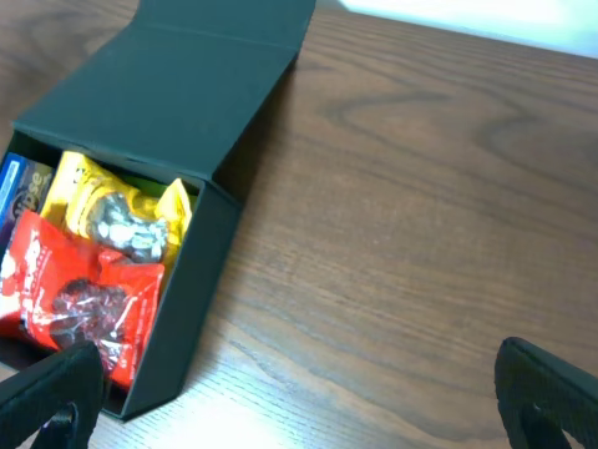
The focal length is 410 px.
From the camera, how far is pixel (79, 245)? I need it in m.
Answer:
0.327
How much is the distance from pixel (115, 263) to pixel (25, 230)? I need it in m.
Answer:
0.090
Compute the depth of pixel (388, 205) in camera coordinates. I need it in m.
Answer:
0.354
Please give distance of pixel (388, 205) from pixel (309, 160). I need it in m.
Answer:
0.083
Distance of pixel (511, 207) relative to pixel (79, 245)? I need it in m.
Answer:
0.357
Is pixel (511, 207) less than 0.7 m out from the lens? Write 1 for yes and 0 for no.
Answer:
1
